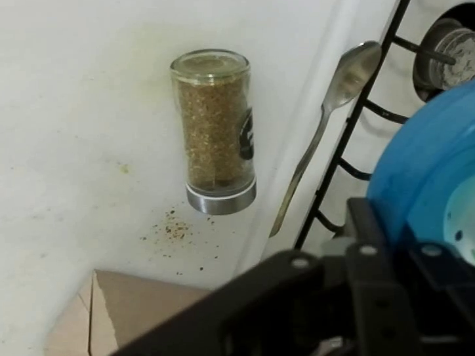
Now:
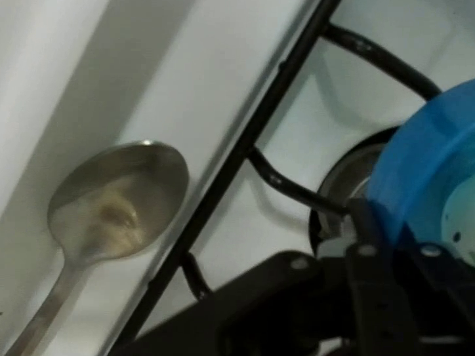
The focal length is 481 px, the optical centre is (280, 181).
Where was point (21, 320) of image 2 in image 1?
[301, 153]
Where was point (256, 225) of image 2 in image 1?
[388, 87]
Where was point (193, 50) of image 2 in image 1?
[370, 0]
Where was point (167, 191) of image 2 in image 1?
[371, 71]
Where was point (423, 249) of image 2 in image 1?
on the gripper
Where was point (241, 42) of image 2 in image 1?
out of view
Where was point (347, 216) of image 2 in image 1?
on the gripper
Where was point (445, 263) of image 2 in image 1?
on the gripper
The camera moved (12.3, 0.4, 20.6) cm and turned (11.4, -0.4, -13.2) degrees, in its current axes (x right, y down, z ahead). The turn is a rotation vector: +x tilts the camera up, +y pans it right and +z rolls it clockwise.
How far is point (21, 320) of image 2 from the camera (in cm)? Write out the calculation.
In image 1: (301, 153)
Lens distortion: small
With the camera's turn undone = (301, 153) rotated by (-11.4, 0.4, 13.2) degrees = (299, 254)
Disparity in x = 299 − 21 = 278 px
Pixels from centre = 299 − 280 = 19 px
Depth = (focal length × move right − pixels from centre × move ahead) / disparity = (481 × 12.3 − 19 × 20.6) / 278 = (5916.3 − 391.4) / 278 = 5524.9 / 278 = 19.9 cm
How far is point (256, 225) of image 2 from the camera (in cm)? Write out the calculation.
In image 1: (388, 87)
Lens distortion: small
With the camera's turn undone = (388, 87) rotated by (-11.4, 0.4, 13.2) degrees = (398, 210)
Disparity in x = 398 − 256 = 142 px
Pixels from centre = 398 − 280 = 118 px
Depth = (focal length × move right − pixels from centre × move ahead) / disparity = (481 × 12.3 − 118 × 20.6) / 142 = (5916.3 − 2430.8) / 142 = 3485.5 / 142 = 24.5 cm
